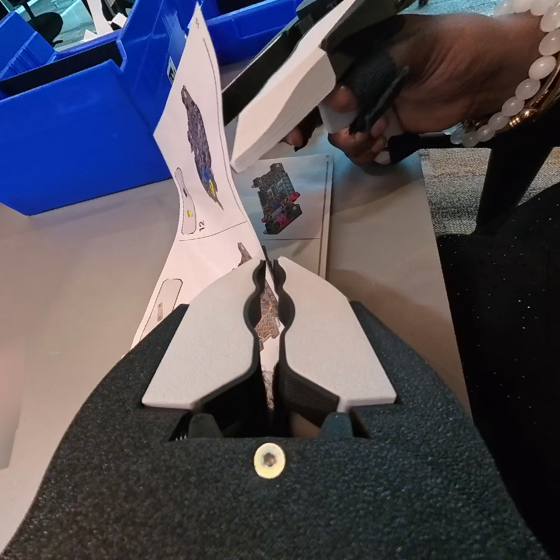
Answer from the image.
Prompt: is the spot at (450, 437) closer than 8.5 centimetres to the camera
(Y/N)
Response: Y.

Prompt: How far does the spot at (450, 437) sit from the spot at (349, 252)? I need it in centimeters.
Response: 13.5

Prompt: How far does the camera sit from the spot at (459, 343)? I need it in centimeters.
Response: 14.5

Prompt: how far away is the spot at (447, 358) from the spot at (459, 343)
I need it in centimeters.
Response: 1.4

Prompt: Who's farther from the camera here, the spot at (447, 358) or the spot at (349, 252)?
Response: spot at (349, 252)

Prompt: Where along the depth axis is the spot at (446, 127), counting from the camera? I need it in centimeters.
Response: 17.9

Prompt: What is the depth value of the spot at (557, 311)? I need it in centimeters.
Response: 14.1

